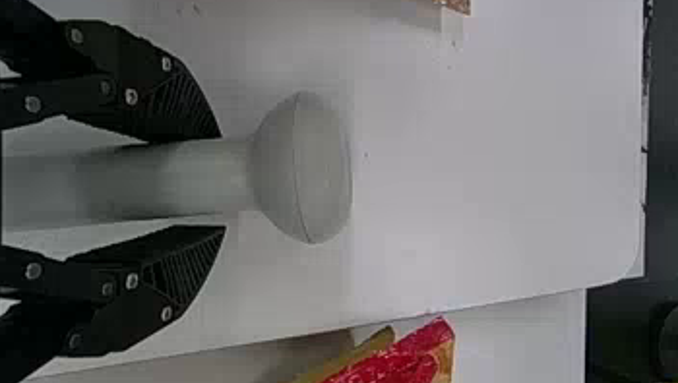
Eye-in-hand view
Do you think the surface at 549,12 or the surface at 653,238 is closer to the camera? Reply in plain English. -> That's the surface at 549,12.
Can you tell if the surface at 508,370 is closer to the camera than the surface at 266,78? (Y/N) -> N
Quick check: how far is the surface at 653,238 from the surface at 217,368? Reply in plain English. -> 194.3 centimetres
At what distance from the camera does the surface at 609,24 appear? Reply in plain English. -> I'd say 34.4 centimetres.
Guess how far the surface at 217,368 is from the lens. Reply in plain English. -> Depth: 26.4 centimetres.
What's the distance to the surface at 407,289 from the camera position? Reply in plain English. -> About 26.6 centimetres from the camera.
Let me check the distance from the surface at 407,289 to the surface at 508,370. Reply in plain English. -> Estimated: 17.6 centimetres.
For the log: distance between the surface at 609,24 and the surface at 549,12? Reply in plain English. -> About 7.5 centimetres apart.
